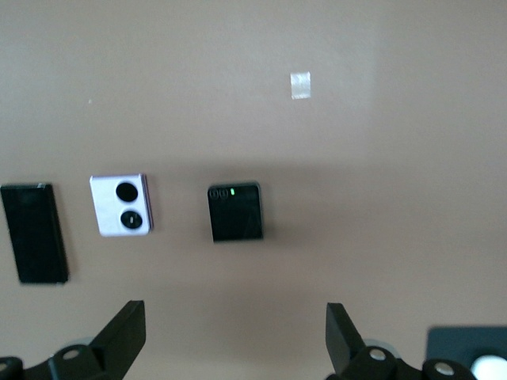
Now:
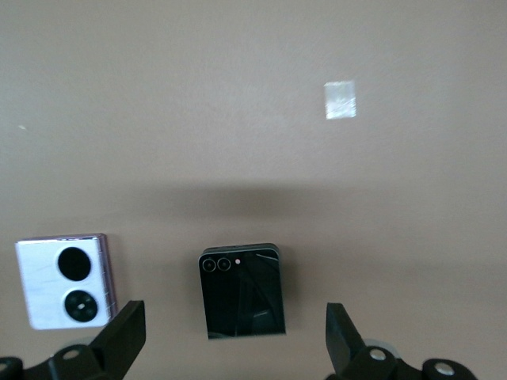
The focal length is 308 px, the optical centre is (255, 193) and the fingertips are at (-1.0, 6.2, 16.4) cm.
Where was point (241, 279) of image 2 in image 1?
[235, 203]
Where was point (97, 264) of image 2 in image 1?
[141, 193]
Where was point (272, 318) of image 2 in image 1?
[255, 228]
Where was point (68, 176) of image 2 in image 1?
[121, 134]
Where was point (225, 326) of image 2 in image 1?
[225, 234]
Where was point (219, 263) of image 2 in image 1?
[221, 193]
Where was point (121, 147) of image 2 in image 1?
[156, 116]
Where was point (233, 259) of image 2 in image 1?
[229, 190]
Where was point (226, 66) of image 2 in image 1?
[225, 60]
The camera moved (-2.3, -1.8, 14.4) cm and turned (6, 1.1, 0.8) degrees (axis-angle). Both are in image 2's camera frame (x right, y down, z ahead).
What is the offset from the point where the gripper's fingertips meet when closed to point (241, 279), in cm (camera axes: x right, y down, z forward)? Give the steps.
Same point in image 1: (235, 203)
Lens distortion: small
Without the rotation = (235, 203) rotated by (-6, -1.1, -0.8) degrees = (229, 236)
Disparity in y = 236 - 279 = -43 px
Pixels from centre = 236 - 193 = 43 px
Depth = (focal length × move down - pixels from centre × move ahead) / disparity = (308 × (-1.8) - 43 × 14.4) / (-43) = (-554.4 - 619.2) / (-43) = -1173.6 / (-43) = 27.3 cm
Right of the camera = (x - centre x) × depth / focal length = (241 - 255) × 27.3 / 308 = -1.2 cm
Down from the camera = (y - centre y) × depth / focal length = (279 - 193) × 27.3 / 308 = 7.6 cm
From the fingertips = (right, down, depth) - fingertips = (-1.2, 7.6, 27.3) - (-1.0, 6.2, 16.4) = (-0.2, 1.4, 10.9) cm
Would the fingertips close on that exact spot? no
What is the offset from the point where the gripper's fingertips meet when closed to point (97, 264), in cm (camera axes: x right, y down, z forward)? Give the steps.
Same point in image 1: (141, 193)
Lens distortion: small
Without the rotation = (141, 193) rotated by (-6, -1.1, -0.8) degrees = (134, 227)
Disparity in x = 134 - 97 = 37 px
Pixels from centre = 134 - 255 = -121 px
Depth = (focal length × move right - pixels from centre × move ahead) / disparity = (308 × (-2.3) - (-121) × 14.4) / 37 = (-708.4 - (-1742.4)) / 37 = 1034 / 37 = 27.9 cm
Right of the camera ≈ -14.5 cm
Down from the camera ≈ 6.5 cm
From the fingertips = (right, down, depth) - fingertips = (-14.5, 6.5, 27.9) - (-1.0, 6.2, 16.4) = (-13.5, 0.3, 11.5) cm
Would the fingertips close on that exact spot? no
